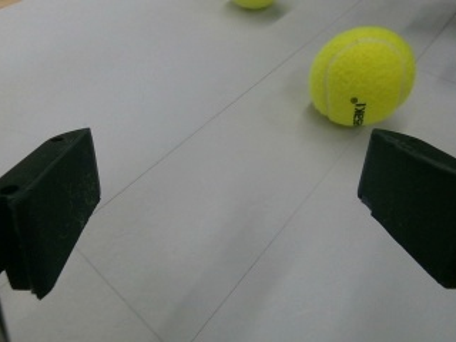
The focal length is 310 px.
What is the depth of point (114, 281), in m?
0.158
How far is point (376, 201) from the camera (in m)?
0.089
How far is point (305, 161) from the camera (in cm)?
21.0
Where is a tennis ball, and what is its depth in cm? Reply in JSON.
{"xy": [361, 77], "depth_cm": 18.9}
